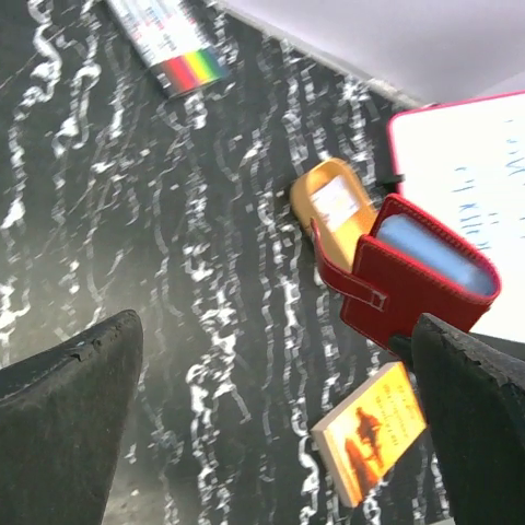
To grasp the strap at <354, 289>, the jaws have to slide right.
The strap at <354, 289> sits 0.29 metres from the camera.
